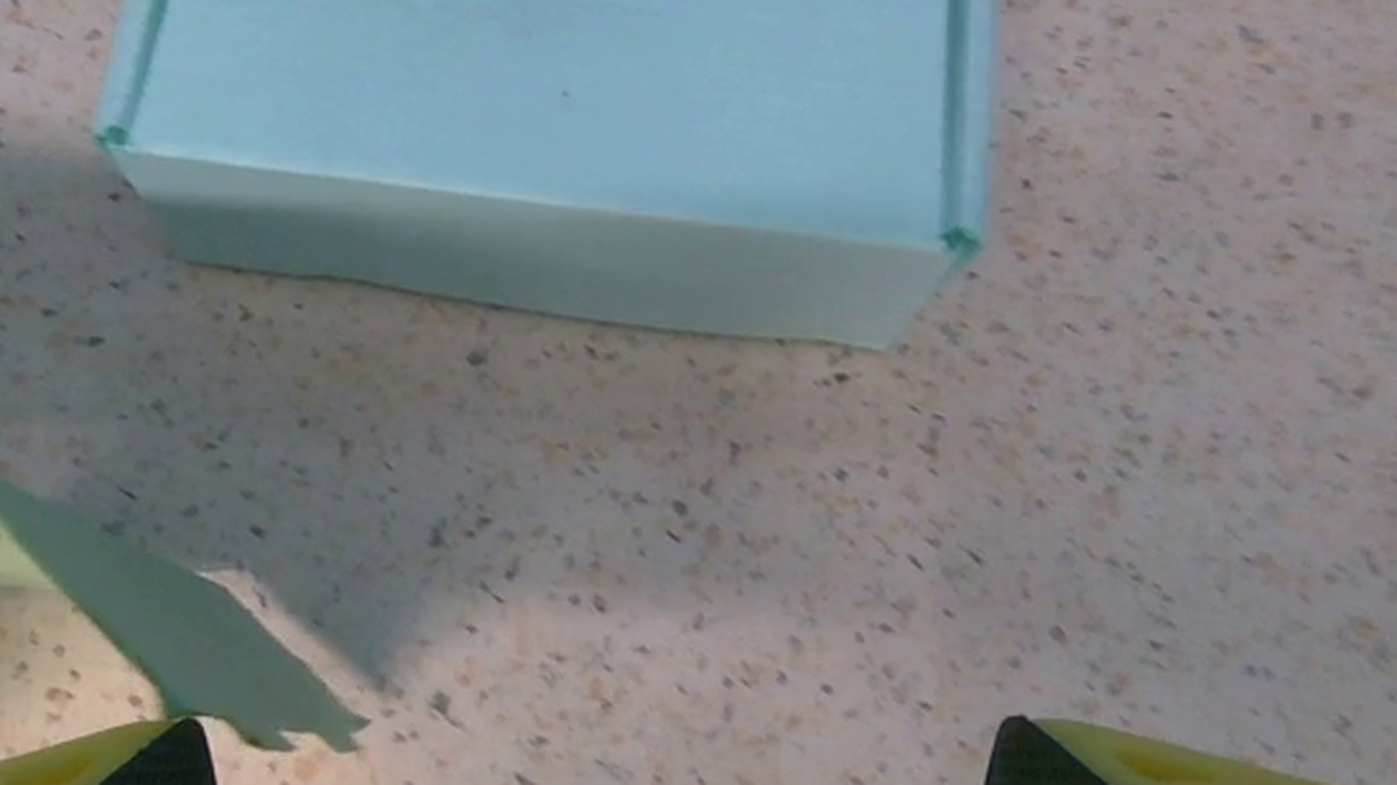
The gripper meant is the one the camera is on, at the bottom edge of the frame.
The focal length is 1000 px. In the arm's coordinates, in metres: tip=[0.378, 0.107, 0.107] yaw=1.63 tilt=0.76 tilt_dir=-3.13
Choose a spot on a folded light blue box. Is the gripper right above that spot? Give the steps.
Folded light blue box: at (559, 34)
Going straight down, the gripper lands at: (575, 737)
Offset right in the image ≈ -0.004 m
Offset up in the image ≈ 0.118 m
Image right, in the arm's axes = (cos(yaw), sin(yaw)) = (cos(1.63), sin(1.63)) = (-0.059, 0.998)
Image up, in the arm's axes = (-sin(yaw), cos(yaw)) = (-0.998, -0.059)
Move = offset right × image right + offset up × image up = -0.004 × (-0.059, 0.998) + 0.118 × (-0.998, -0.059) = (-0.118, -0.011) m
Goal = tip + move = (0.378, 0.107) + (-0.118, -0.011) = (0.260, 0.096) m
Distance to move = √((-0.118)² + (-0.011)²) = 0.119 m
Lined up (within 0.02 m)? 0.119 ≥ 0.02, so no
